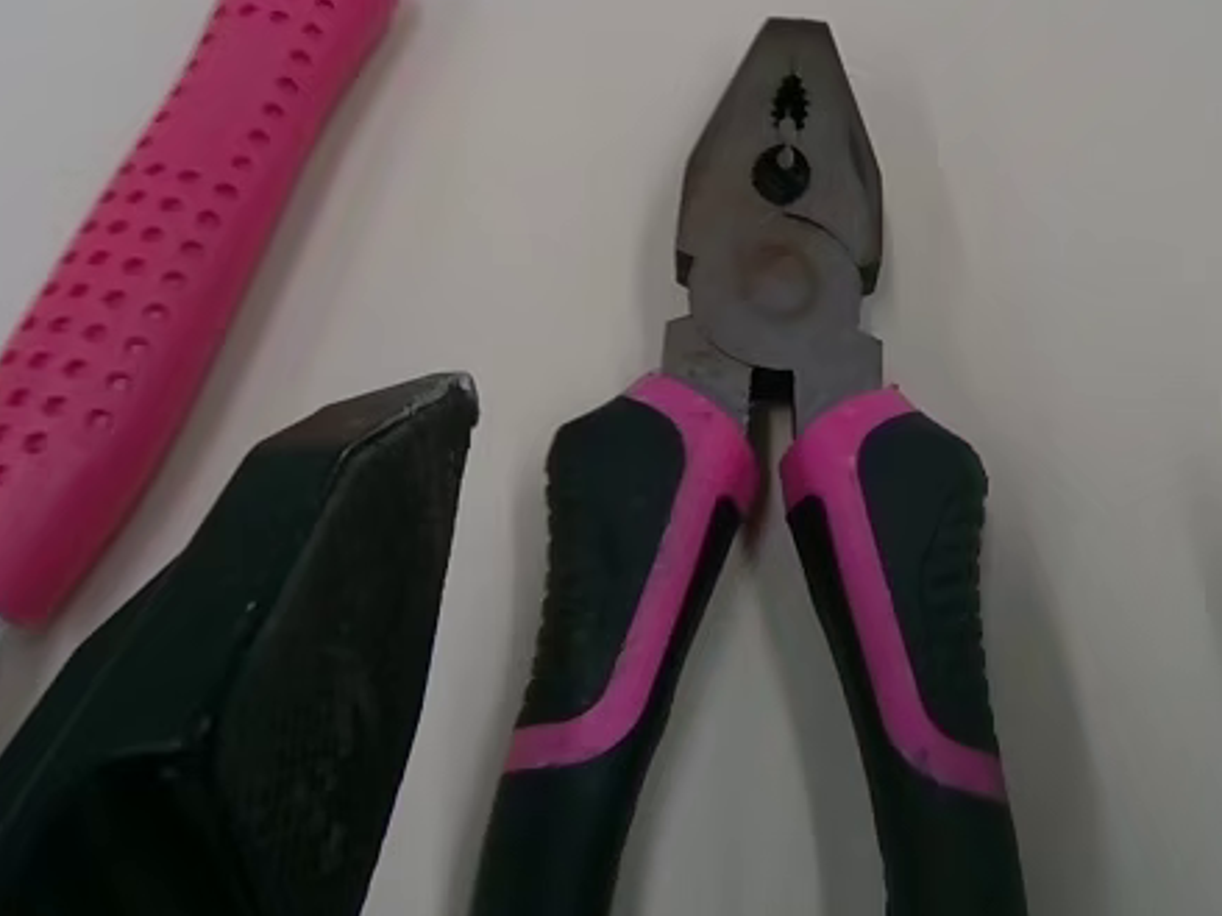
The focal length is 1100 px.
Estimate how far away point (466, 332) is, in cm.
14.4
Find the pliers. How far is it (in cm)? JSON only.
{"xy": [780, 204], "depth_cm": 14.1}
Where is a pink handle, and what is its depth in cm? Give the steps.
Location: (82, 405)
Endpoints: (80, 235), (226, 320)
Size in the image = √((226 − 80)² + (320 − 235)²) = 169 px
True size ≈ 2.1 cm
Distance from the camera = focal length × true size ÷ size in the image = 1100 × 2.1 ÷ 169 = 13.7 cm
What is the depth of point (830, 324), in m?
0.132
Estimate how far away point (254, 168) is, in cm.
14.5
